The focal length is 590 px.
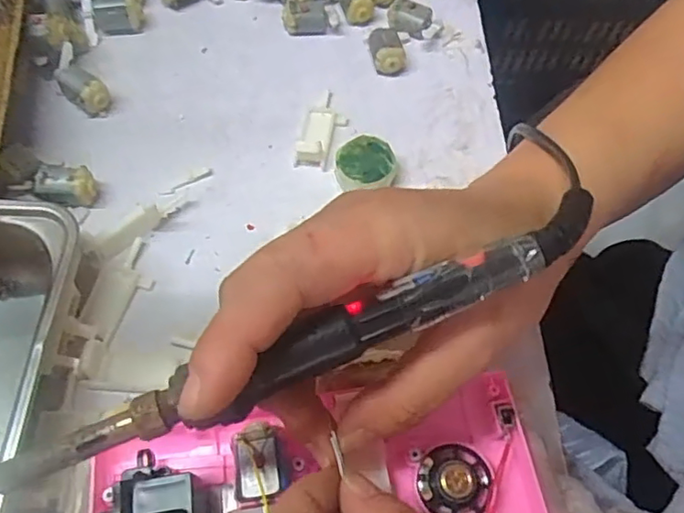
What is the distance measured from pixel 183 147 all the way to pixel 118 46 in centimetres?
9.4

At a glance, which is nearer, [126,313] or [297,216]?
[126,313]

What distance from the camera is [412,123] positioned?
36.1cm

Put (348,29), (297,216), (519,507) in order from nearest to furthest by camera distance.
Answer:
1. (519,507)
2. (297,216)
3. (348,29)

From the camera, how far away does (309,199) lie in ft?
1.089

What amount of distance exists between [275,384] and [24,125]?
26.2 cm

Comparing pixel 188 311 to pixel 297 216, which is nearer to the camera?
pixel 188 311

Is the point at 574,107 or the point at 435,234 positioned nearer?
the point at 435,234

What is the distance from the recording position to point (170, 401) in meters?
0.169

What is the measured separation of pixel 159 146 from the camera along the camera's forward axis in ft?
1.120

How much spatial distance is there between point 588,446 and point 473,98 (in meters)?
0.216

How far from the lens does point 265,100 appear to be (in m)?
0.362

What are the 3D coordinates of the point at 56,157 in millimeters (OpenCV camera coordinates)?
(-159, -55, 331)

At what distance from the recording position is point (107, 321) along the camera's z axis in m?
0.288

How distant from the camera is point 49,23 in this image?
0.340 metres

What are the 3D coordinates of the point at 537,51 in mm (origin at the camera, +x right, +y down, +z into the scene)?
(318, -332, 963)

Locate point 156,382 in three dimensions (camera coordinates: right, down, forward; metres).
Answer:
(-0.087, 0.059, 0.277)

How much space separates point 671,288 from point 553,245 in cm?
23.5

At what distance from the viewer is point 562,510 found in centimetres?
22.3

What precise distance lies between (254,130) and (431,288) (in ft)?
0.692

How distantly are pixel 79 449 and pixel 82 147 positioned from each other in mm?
223

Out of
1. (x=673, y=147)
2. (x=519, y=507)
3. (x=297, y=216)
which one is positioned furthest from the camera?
(x=297, y=216)

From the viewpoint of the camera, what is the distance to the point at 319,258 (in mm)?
160
